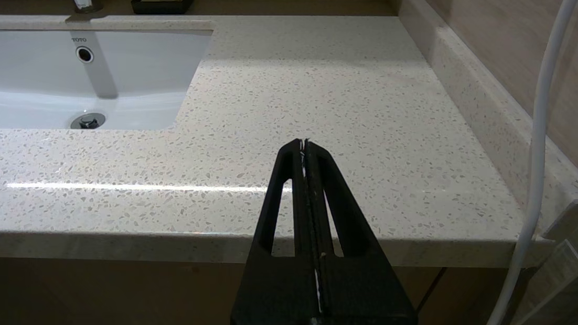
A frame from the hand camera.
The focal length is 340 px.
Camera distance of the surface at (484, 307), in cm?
~27.5 cm

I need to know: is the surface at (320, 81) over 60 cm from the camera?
no

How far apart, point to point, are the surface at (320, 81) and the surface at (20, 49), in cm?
~50.4 cm

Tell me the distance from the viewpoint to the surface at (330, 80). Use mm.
~360 mm

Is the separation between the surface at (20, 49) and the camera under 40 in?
yes

